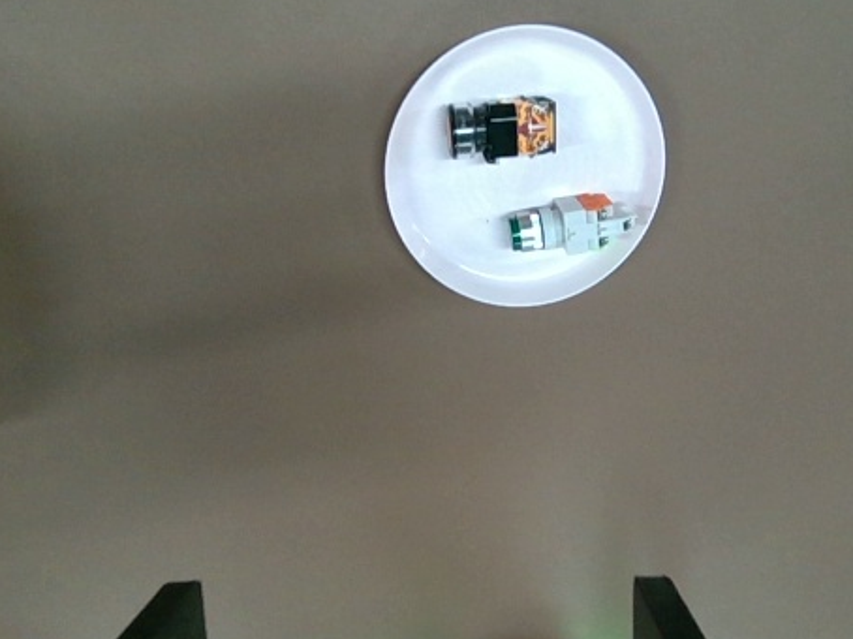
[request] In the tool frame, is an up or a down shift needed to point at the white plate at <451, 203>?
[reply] up
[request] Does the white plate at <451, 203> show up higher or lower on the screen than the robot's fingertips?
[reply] higher
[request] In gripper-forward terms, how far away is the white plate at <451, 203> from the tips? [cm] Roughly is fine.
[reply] roughly 34 cm
